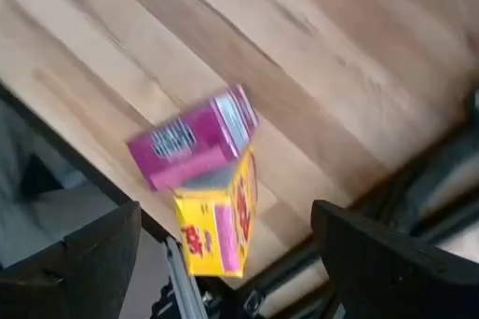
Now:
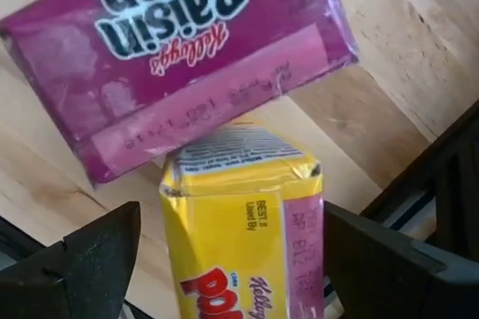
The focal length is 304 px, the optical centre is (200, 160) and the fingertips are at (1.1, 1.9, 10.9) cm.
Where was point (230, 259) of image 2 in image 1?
[196, 223]
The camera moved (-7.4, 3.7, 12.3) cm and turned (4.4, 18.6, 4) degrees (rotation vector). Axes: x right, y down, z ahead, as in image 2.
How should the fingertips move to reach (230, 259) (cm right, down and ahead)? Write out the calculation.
Same point in image 1: (196, 223)
Lens distortion: small
Without the rotation = (196, 223) rotated by (-4.4, -18.6, -4) degrees = (98, 256)
Disparity in x = 98 − 230 = -132 px
Pixels from centre = 98 − 200 = -102 px
Depth = (focal length × move right − pixels from centre × move ahead) ÷ disparity = (304 × (-7.4) − (-102) × 12.3) ÷ (-132) = (-2249.6 − (-1254.6)) ÷ (-132) = -995 ÷ (-132) = 7.5 cm
Right of the camera = (x − centre x) × depth ÷ focal length = (230 − 200) × 7.5 ÷ 304 = 0.7 cm
Down from the camera = (y − centre y) × depth ÷ focal length = (259 − 160) × 7.5 ÷ 304 = 2.4 cm
Offset = (right, down, depth) − fingertips = (0.7, 2.4, 7.5) − (1.1, 1.9, 10.9) = (-0.4, 0.5, -3.4) cm
Between the fingers? maybe
